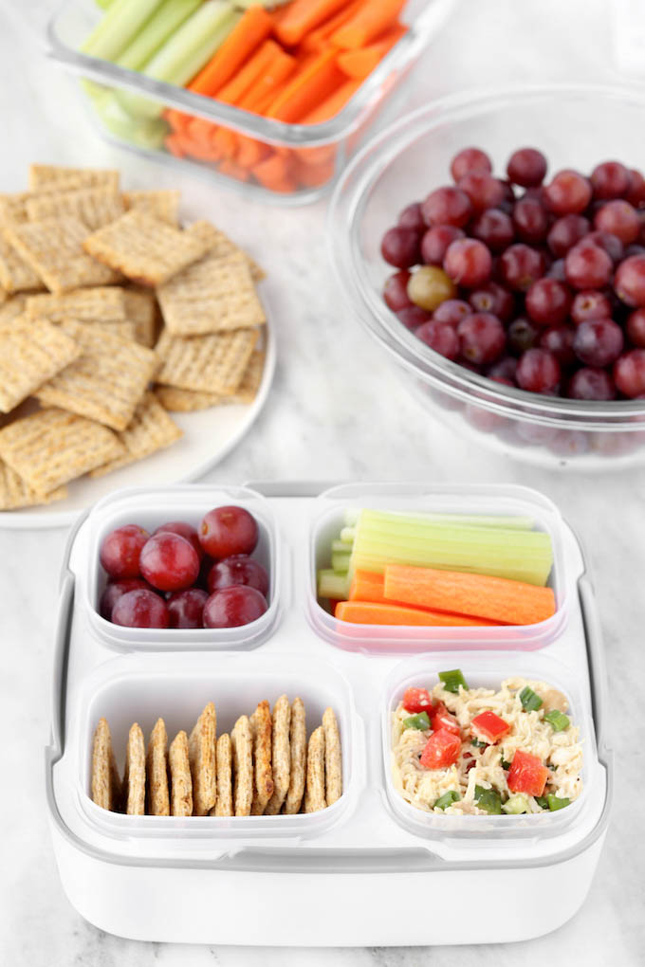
What's the distance to the square food container @ 367,809 from the camera position? No need to be exact. Approx. 54 centimetres
What's the distance to the square cracker @ 144,247 from the camera position? No need to be exact. Approx. 74 centimetres
What's the distance to the red grape @ 233,608 from the camera position? No need to be exact. Approx. 58 centimetres
What's the distance to the spot at pixel 277,126 from the camera position? No need to be exact. Approx. 74 centimetres
What's the distance to the lunch box base from the camera position? No need to be exact. Approx. 54 centimetres
What's the distance to the clear plastic container @ 434,504 from the camera position? No need to be exact. Approx. 63 centimetres
Please tell me whether the carrot stick @ 469,593 or the spot at pixel 222,166 is farther from the camera. The spot at pixel 222,166
What distance separates the spot at pixel 157,211 from the camera? No need to be exact. Approx. 77 centimetres
